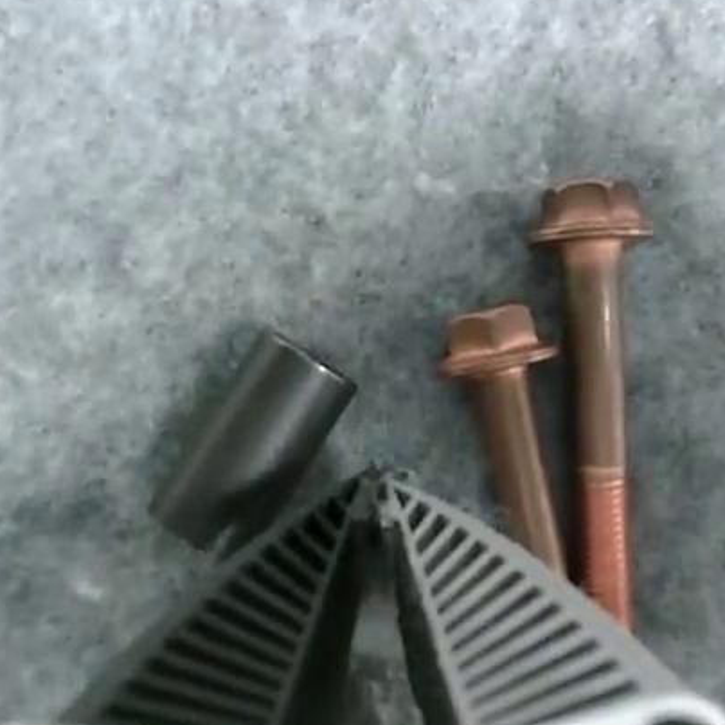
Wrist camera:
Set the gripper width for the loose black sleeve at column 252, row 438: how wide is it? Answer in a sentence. The breadth of the loose black sleeve at column 252, row 438 is about 17 mm.
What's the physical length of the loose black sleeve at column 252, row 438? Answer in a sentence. Along its longest axis, the loose black sleeve at column 252, row 438 measures 33 mm.
